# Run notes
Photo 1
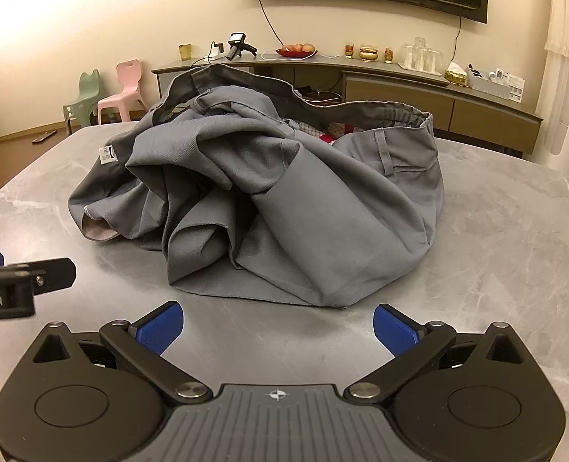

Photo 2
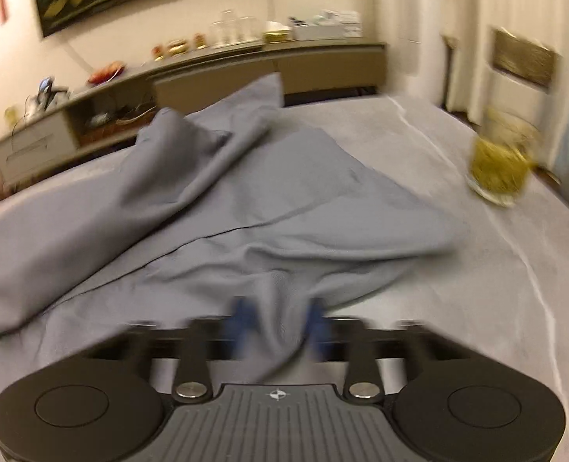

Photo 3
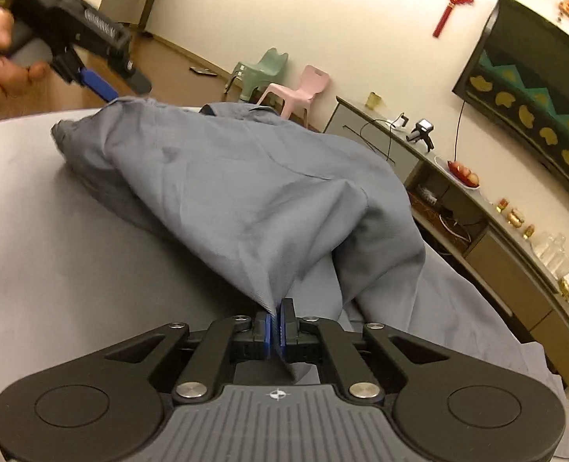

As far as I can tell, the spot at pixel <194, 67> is 257 cm from the camera.
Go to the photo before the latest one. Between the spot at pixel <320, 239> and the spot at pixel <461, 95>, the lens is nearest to the spot at pixel <320, 239>.
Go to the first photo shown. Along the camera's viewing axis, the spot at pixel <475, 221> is 29 cm out.
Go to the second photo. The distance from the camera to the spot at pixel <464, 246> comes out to 18 cm.
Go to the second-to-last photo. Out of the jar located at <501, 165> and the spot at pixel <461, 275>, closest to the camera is the spot at pixel <461, 275>.
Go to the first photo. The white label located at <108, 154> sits 24 cm from the camera.
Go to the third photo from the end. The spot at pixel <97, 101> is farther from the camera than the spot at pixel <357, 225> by 165 cm.
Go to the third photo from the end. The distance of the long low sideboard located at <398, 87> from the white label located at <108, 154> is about 140 cm.
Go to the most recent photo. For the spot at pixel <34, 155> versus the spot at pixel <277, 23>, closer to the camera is the spot at pixel <34, 155>.
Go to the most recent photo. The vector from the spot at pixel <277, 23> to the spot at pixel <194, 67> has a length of 96 cm.
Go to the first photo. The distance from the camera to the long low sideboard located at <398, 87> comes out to 125 cm.
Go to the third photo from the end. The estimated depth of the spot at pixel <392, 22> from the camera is 129 cm.
